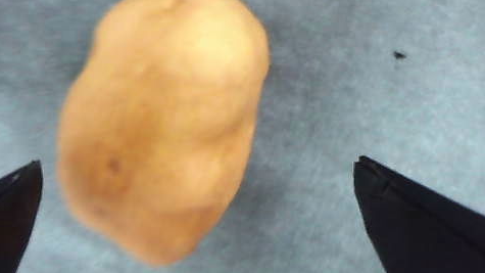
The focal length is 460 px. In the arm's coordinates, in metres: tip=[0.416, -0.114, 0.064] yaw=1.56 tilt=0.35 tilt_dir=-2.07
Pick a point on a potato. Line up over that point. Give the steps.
Potato: at (165, 118)
Where the gripper would land: (202, 171)
Gap right in the picture ≈ -0.009 m
Gap up in the picture ≈ 0.017 m
Picture right, in the arm's axes = (cos(yaw), sin(yaw)) = (cos(1.56), sin(1.56)) = (0.011, 1.000)
Picture up, in the arm's axes = (-sin(yaw), cos(yaw)) = (-1.000, 0.011)
Move = gap right * picture right + gap up * picture up = -0.009 * (0.011, 1.000) + 0.017 * (-1.000, 0.011) = (-0.017, -0.009) m
New position = tip + move = (0.416, -0.114) + (-0.017, -0.009) = (0.399, -0.123) m
Length of the move = sqrt((-0.017)^2 + (-0.009)^2) = 0.019 m
Lined up already (within 0.02 m)? 0.019 < 0.02, so yes
